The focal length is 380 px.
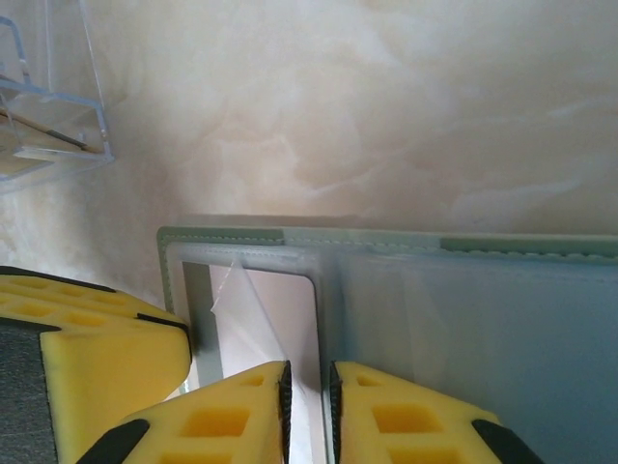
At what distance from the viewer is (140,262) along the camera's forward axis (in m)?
0.156

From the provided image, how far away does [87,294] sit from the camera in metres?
0.125

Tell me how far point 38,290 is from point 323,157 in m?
0.096

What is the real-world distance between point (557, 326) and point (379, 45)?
6.4 centimetres

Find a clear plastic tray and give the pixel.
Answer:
(42, 105)

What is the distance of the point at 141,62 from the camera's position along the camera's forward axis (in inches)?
5.02

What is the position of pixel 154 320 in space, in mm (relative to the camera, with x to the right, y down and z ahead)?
(-49, 26, 119)

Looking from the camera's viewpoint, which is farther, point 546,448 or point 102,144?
point 102,144

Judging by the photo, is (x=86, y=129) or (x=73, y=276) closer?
(x=86, y=129)

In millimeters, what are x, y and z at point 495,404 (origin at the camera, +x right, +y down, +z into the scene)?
(38, 34, 76)

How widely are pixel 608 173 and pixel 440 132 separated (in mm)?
29

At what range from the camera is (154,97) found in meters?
0.127

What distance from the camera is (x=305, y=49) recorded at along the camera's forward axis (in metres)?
0.090

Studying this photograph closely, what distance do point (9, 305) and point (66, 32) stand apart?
11.4cm

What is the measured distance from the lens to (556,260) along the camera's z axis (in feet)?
0.218

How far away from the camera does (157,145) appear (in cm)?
13.2

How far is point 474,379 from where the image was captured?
0.257 feet

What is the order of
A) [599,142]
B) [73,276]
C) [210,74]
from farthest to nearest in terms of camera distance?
[73,276] → [210,74] → [599,142]
